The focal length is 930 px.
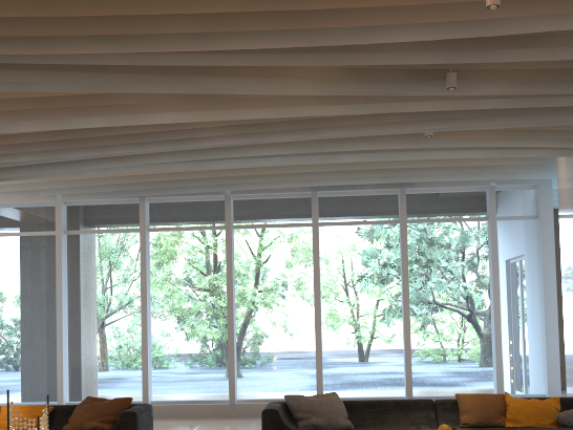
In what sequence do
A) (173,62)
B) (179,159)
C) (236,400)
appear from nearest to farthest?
(173,62) → (179,159) → (236,400)

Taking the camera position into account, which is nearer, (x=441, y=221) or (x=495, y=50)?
(x=495, y=50)

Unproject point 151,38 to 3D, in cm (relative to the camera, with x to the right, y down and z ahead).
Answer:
(-98, -128, 681)

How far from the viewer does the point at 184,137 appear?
413 inches

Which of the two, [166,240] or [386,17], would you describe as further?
[166,240]

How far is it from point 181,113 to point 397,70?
7.52 ft

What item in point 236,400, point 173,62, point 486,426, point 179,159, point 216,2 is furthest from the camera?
point 236,400

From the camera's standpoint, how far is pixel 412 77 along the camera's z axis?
8215mm

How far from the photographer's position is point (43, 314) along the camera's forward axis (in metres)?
15.0

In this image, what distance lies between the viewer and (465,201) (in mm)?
14788

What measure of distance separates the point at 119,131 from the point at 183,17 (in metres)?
4.14

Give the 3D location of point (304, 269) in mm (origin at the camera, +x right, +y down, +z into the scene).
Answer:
(290, 864, 14816)

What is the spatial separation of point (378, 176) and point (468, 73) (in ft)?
18.9

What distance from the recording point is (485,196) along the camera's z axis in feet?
48.5

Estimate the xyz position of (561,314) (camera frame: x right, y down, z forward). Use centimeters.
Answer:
(532, 192, 1807)

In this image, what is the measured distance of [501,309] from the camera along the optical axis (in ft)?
47.8

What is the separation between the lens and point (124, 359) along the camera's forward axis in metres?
14.8

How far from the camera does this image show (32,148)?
11011 millimetres

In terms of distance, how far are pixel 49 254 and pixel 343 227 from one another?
4801 mm

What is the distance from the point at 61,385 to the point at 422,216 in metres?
6.33

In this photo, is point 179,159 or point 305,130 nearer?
point 305,130

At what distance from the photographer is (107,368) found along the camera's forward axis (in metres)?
14.8

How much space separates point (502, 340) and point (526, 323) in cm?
46
